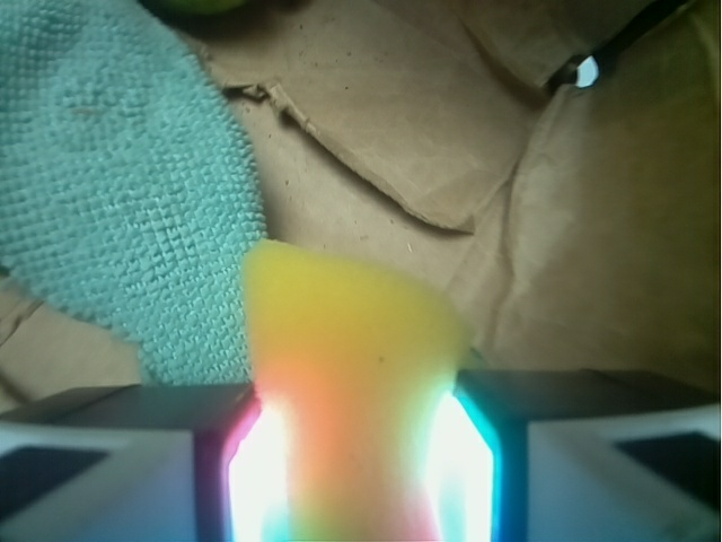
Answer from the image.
From the camera's viewpoint, is the point at (513, 223) closer in than the point at (111, 194)? Return JSON. -> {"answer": false}
how far is it the point at (473, 128) to the point at (701, 96)
Report lengths in cm. Roughly is fine. Return JSON. -> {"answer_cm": 6}
Hey, which is nearer the camera, the point at (473, 128) or the point at (100, 138)? Return JSON. -> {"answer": "point at (100, 138)"}
How far away from the viewer does the point at (502, 253) sit, in cm? Roughly is fine. Return JSON. -> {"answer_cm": 10}
Compute the depth of the point at (701, 96) in camera coordinates. Report lengths in cm. Roughly is fine. Return JSON. -> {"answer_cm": 7}
Depth to the point at (160, 119), please. Report lengths in cm. Roughly is fine. Return JSON. -> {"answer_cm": 8}
How far are the point at (513, 223) and the point at (100, 138) from each other, in cm? Roughly is fine. Return JSON. -> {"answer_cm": 10}
